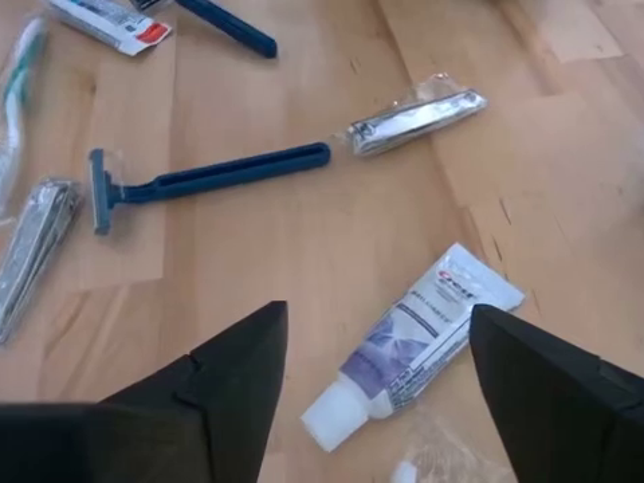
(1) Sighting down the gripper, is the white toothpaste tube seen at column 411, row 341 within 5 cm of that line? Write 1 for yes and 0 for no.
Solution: 1
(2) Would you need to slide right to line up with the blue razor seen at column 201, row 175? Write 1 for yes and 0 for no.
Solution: 0
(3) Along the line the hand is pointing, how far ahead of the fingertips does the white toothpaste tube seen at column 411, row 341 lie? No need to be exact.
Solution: Something like 4 cm.
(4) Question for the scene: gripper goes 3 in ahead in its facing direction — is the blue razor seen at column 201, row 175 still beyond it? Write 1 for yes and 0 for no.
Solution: 1
